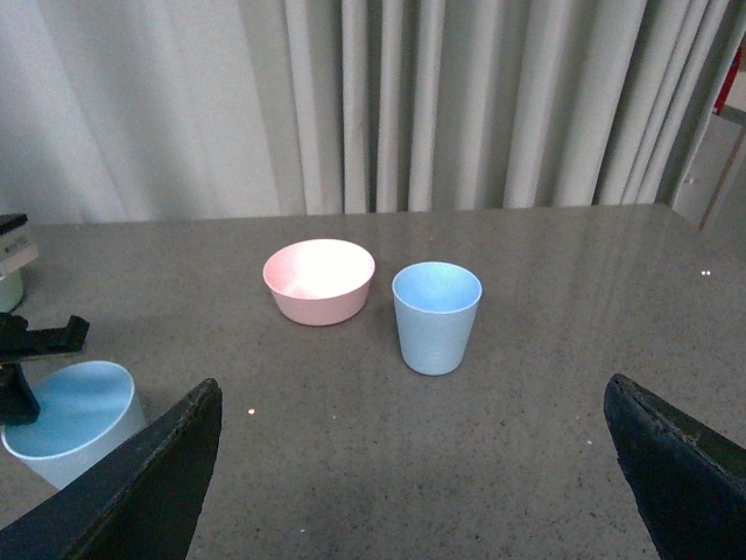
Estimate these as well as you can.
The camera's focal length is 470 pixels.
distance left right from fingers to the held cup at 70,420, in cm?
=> 22.8 left
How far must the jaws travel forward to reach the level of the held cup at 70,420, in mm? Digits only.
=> 163
